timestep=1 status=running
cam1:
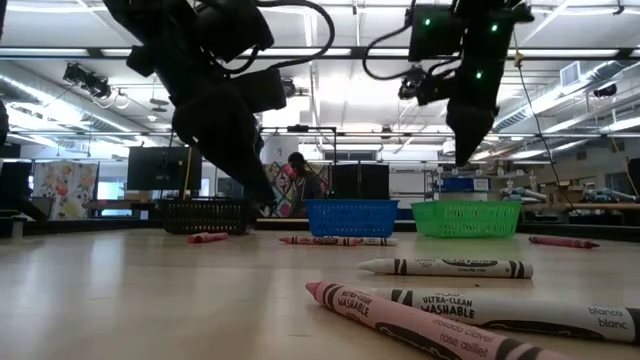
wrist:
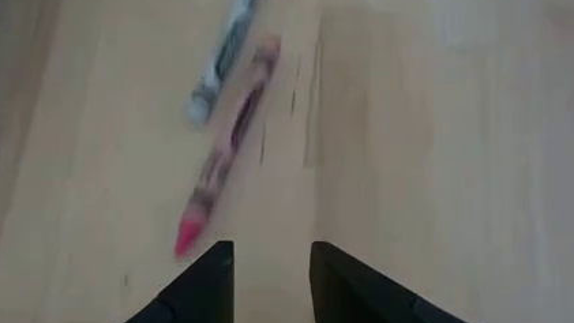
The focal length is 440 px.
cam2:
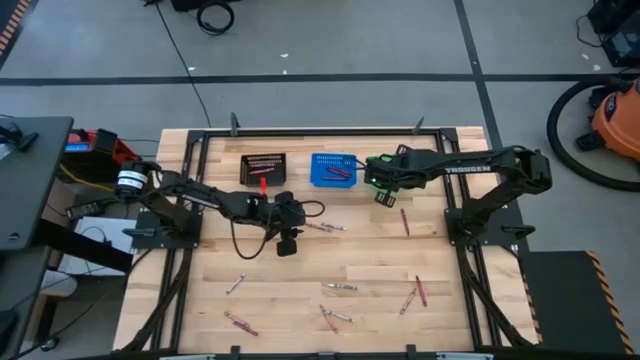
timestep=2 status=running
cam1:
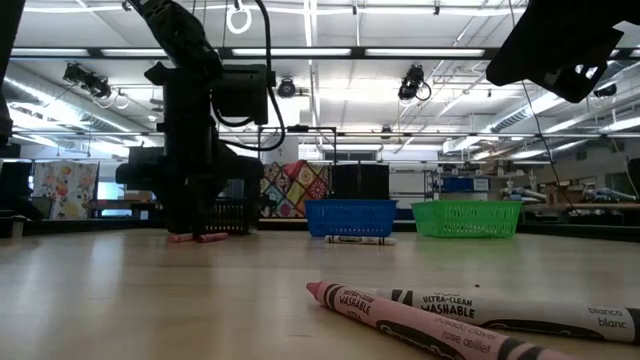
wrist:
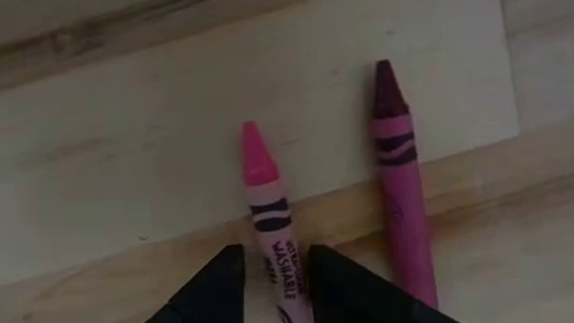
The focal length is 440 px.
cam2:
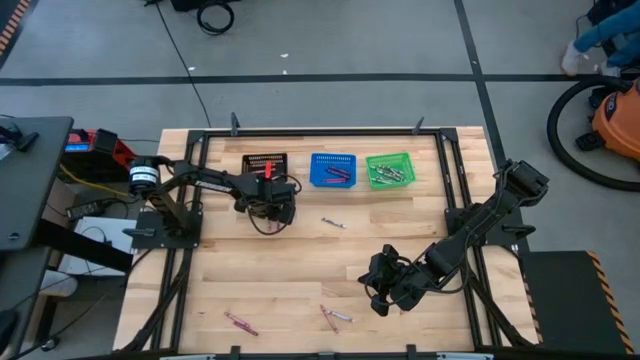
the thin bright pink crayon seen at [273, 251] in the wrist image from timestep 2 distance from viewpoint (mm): 101
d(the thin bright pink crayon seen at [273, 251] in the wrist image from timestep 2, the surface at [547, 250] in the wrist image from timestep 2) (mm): 67
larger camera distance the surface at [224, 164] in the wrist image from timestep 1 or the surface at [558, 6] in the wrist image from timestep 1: surface at [558, 6] in the wrist image from timestep 1
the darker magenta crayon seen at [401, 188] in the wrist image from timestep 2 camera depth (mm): 100
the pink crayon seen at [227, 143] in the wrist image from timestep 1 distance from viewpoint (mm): 168
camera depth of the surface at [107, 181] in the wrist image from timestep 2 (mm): 98
